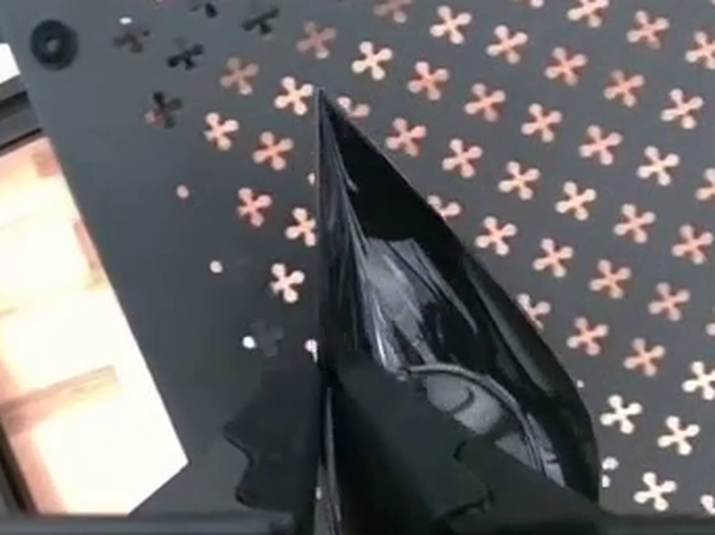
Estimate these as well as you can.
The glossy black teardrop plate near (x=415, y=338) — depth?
about 12.1 cm
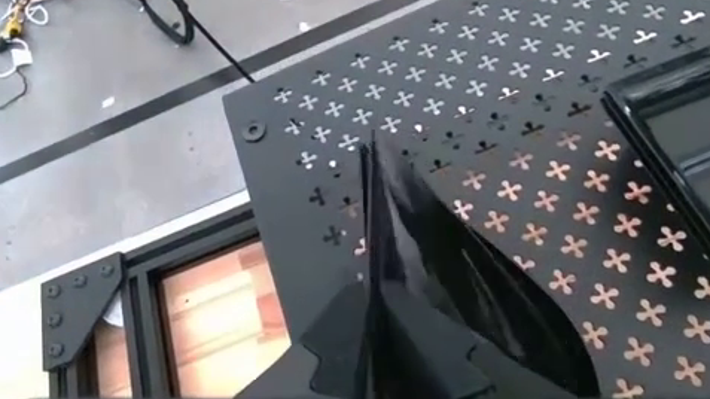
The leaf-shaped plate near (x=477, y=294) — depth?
about 12.4 cm
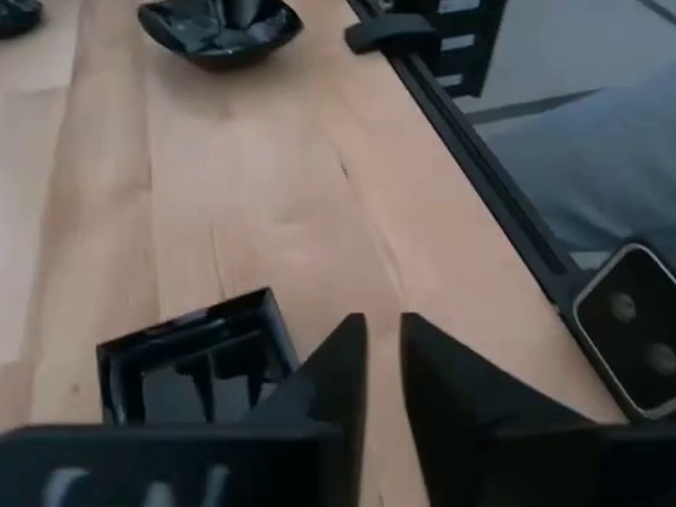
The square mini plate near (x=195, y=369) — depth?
about 15.5 cm
